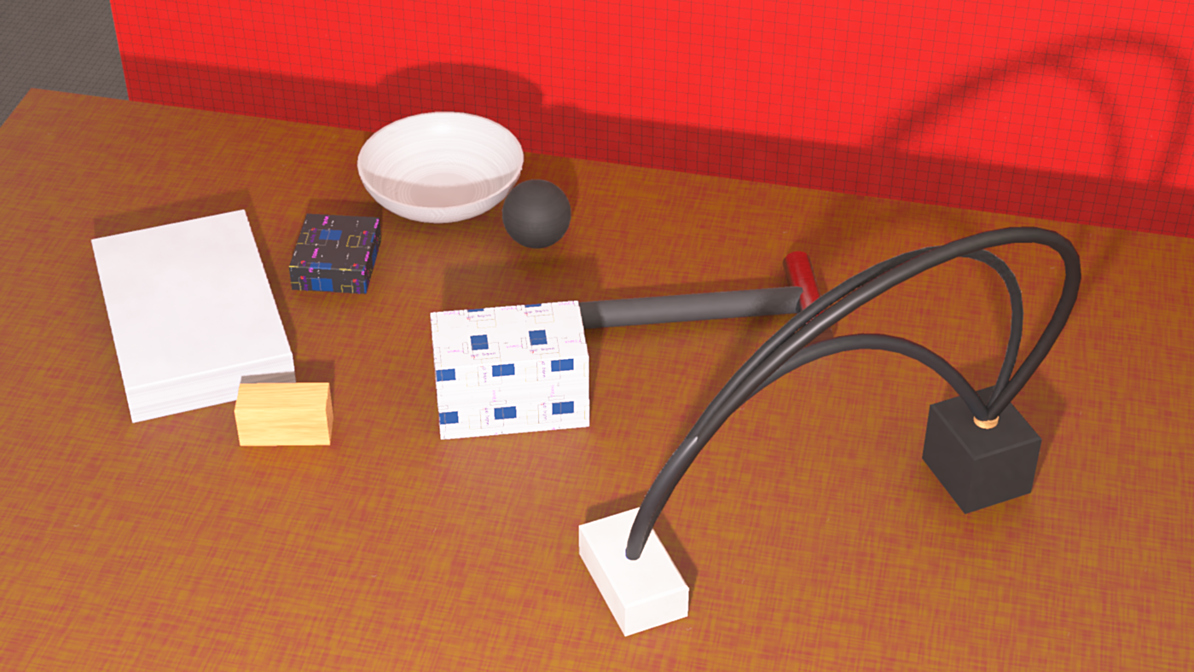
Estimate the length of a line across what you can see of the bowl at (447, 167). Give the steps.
Physical size ~ 16.2 cm
Edges: (358, 167), (521, 167)
Size in the image = 521 - 358 = 163 px
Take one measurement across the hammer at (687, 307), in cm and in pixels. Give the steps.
Physical size ~ 20.1 cm
Edges: (606, 327), (816, 278)
Size in the image = sqrt((816 - 606)**2 + (327 - 278)**2) = 216 px
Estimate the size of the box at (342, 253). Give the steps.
Physical size ~ 7.8 cm
Edges: (294, 251), (376, 256)
Size in the image = sqrt((376 - 294)**2 + (256 - 251)**2) = 82 px
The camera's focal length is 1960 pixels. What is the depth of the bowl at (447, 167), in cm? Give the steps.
Distance from the camera = focal length * physical size / size in the image = 1960 * 16.2 / 163 = 194.8 cm
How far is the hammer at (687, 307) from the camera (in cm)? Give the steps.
Distance from the camera = focal length * physical size / size in the image = 1960 * 20.1 / 216 = 182.4 cm
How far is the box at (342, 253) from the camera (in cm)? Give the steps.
Distance from the camera = focal length * physical size / size in the image = 1960 * 7.8 / 82 = 186.4 cm
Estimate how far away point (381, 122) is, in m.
2.34
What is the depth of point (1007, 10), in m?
2.06
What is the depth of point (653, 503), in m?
1.50
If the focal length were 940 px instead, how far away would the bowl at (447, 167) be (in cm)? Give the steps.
Distance from the camera = focal length * physical size / size in the image = 940 * 16.2 / 163 = 93.4 cm
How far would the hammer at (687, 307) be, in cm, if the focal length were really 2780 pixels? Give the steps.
Distance from the camera = focal length * physical size / size in the image = 2780 * 20.1 / 216 = 258.7 cm
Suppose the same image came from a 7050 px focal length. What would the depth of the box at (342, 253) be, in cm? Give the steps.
Distance from the camera = focal length * physical size / size in the image = 7050 * 7.8 / 82 = 670.6 cm
